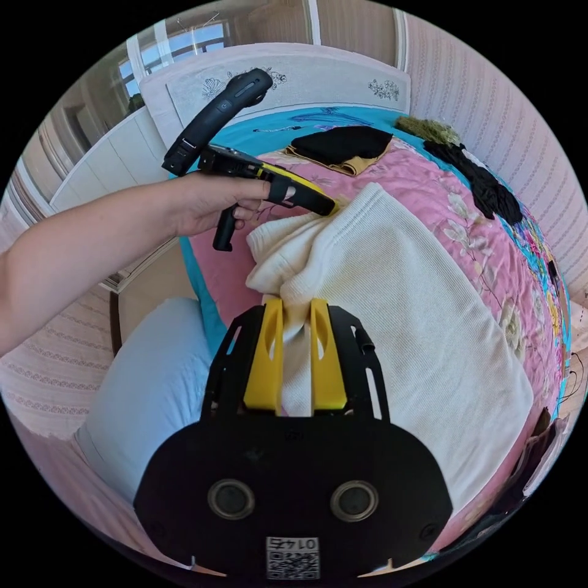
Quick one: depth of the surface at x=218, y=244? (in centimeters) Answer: 19.2
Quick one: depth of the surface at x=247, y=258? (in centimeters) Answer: 24.5
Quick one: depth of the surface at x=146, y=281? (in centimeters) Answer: 96.9
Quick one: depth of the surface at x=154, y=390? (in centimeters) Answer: 16.4
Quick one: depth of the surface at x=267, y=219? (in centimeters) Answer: 26.4
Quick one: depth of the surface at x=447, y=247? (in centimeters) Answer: 23.8
